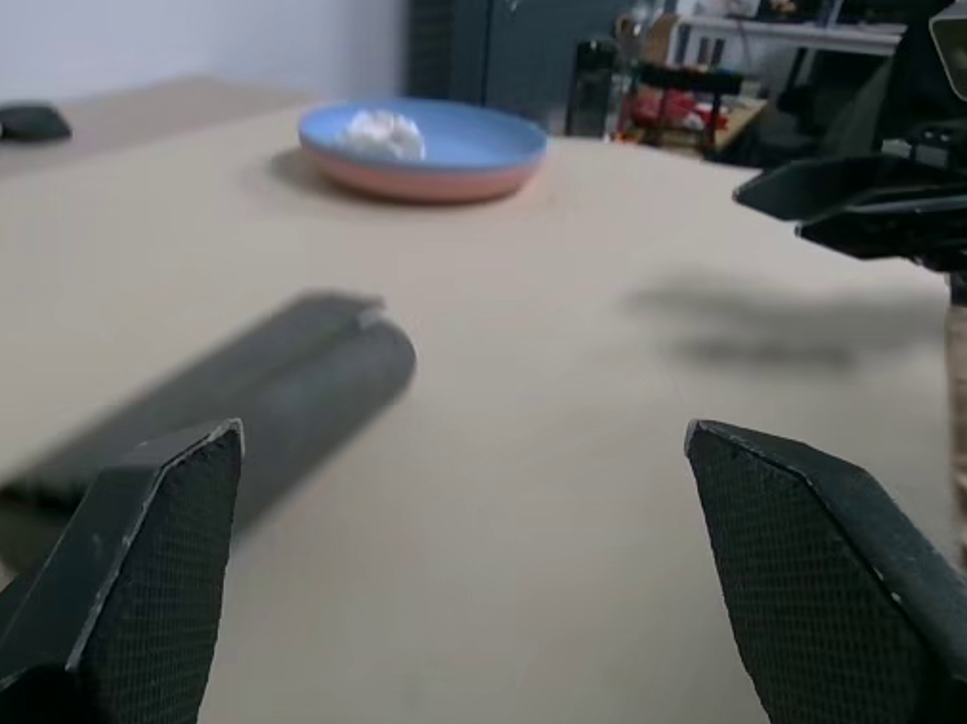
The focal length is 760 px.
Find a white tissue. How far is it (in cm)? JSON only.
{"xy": [379, 134], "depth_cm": 51.1}
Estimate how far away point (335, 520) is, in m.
0.238
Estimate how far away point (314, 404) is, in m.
0.254
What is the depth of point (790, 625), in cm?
7.5
